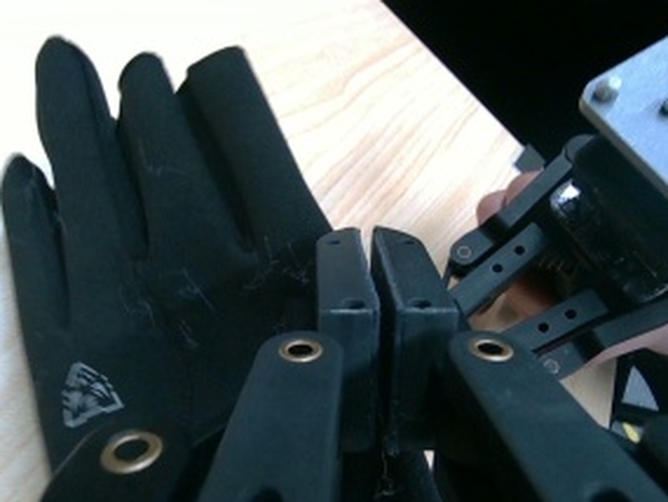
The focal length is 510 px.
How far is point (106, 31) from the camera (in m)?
0.227
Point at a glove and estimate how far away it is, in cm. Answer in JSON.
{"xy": [162, 249], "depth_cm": 17.7}
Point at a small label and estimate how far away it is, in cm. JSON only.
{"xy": [90, 399], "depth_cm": 13.5}
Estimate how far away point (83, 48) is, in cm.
21.5
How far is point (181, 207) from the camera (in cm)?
18.0
